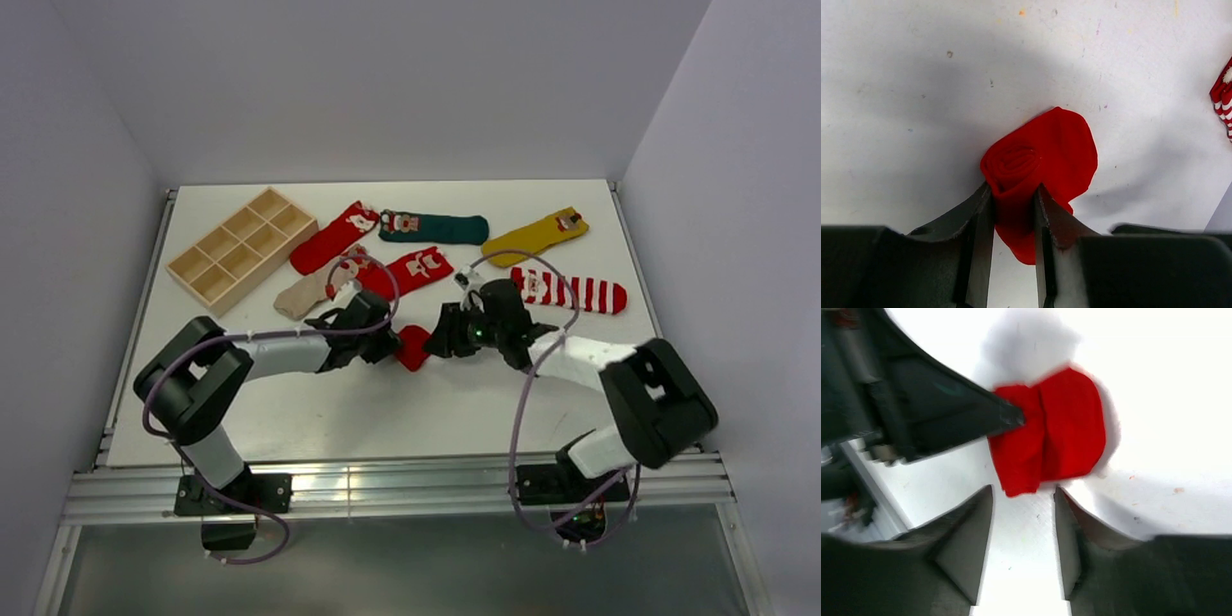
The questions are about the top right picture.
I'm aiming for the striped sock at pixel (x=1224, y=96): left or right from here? right
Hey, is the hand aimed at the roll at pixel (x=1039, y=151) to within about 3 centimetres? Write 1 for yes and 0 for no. 1
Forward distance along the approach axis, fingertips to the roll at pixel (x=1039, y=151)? 1.8 centimetres
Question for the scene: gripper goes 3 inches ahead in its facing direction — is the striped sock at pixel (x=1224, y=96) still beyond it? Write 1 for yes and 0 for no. 1
